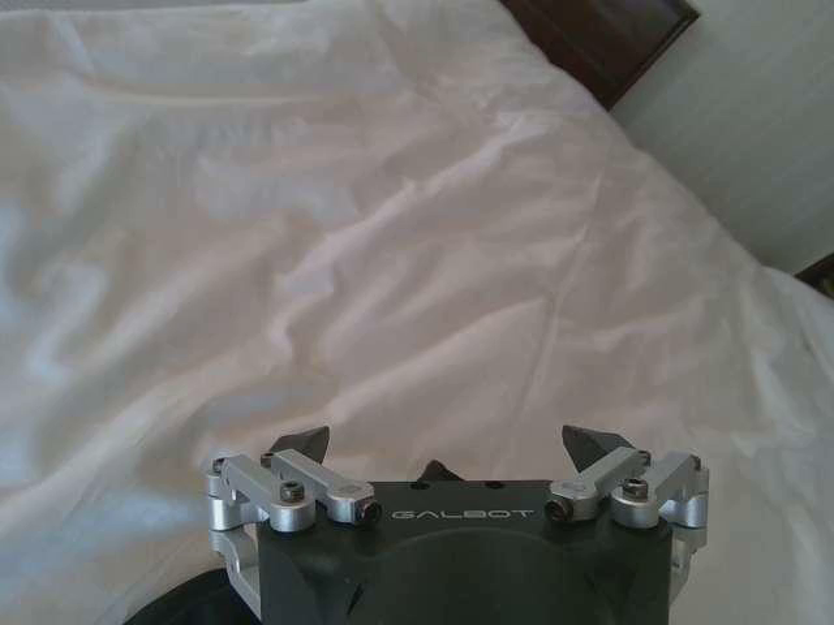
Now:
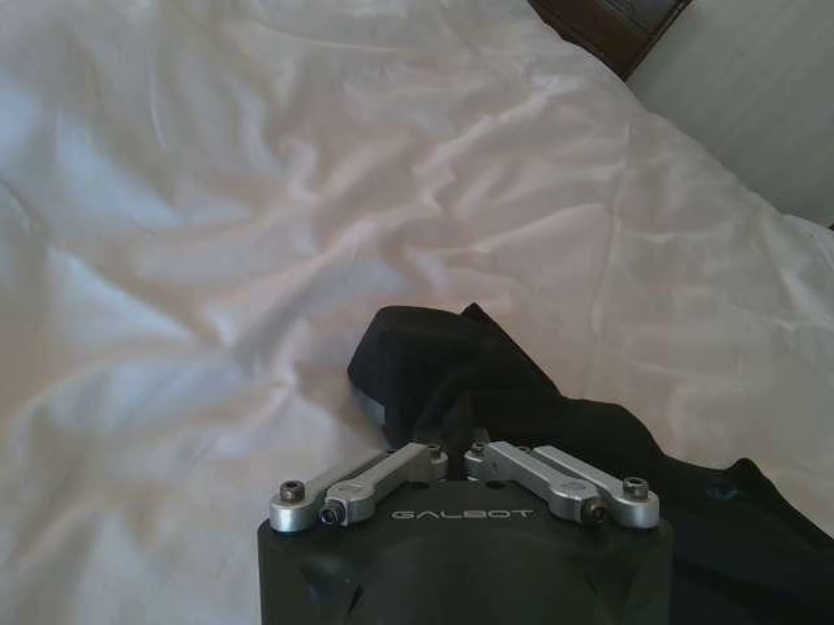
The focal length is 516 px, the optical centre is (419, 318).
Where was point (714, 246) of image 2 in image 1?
[676, 337]
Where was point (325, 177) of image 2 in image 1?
[106, 325]
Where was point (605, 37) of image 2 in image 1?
[603, 49]
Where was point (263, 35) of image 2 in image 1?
[71, 98]
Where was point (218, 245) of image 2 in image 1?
out of view
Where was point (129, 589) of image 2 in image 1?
out of view
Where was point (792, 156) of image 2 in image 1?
[786, 188]
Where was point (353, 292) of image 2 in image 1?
[70, 553]
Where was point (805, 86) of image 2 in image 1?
[805, 117]
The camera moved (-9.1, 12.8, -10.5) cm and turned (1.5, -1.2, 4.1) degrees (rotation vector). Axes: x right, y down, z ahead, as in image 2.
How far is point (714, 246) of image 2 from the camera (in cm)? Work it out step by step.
Match in image 1: (676, 337)
Lens distortion: small
Corrected for the turn = (676, 337) rotated by (-1.5, 1.2, -4.1) degrees = (691, 332)
Disparity in y = 332 - 246 = 86 px
Pixels from centre = 332 - 318 = 14 px
Depth = (focal length · move down - pixels from centre · move ahead) / disparity = (516 · 12.8 - 14 · (-10.5)) / 86 = (6604.8 - (-147)) / 86 = 6751.8 / 86 = 78.5 cm
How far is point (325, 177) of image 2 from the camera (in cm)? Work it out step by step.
Match in image 1: (106, 325)
Lens distortion: small
Corrected for the turn = (106, 325) rotated by (-1.5, 1.2, -4.1) degrees = (122, 360)
Disparity in x = 122 - 325 = -203 px
Pixels from centre = 122 - 419 = -297 px
Depth = (focal length · move right - pixels from centre · move ahead) / disparity = (516 · (-9.1) - (-297) · (-10.5)) / (-203) = (-4695.6 - 3118.5) / (-203) = -7814.1 / (-203) = 38.5 cm
